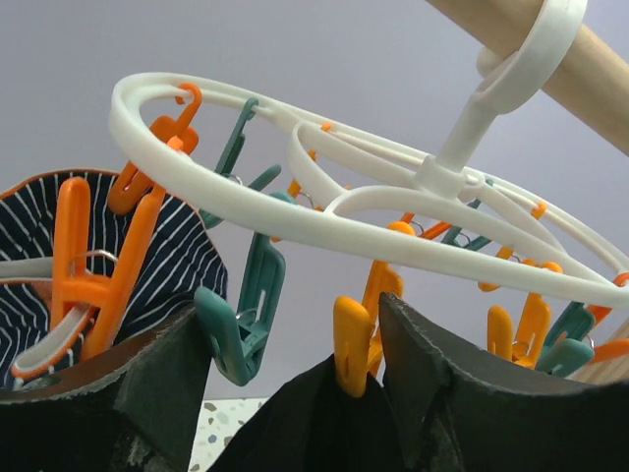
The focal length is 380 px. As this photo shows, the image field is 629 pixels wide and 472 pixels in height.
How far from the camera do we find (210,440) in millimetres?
563

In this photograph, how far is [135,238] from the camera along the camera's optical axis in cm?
13.8

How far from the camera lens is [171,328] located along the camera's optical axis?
0.108m

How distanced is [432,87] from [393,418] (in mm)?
490

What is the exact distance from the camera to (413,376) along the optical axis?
0.349 ft

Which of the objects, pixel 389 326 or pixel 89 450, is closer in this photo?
pixel 89 450

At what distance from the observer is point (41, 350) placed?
13.2cm

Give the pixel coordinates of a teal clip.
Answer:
(241, 324)

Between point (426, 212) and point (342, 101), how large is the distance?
1.074ft

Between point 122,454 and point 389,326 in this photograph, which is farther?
point 389,326

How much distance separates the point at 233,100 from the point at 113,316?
12.7cm

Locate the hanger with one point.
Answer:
(226, 192)

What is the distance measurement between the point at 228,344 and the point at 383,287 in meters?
0.066

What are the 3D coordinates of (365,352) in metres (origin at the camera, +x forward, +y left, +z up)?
(0.141, -0.016, -0.042)

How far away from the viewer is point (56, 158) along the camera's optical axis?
1.180ft

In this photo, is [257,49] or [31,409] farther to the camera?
[257,49]

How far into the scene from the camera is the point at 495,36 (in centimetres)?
15.6

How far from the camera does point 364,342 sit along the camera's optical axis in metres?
0.138

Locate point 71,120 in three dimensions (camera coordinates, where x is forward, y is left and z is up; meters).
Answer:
(0.351, 0.231, 0.110)

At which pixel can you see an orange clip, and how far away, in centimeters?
(352, 349), 14.0 centimeters
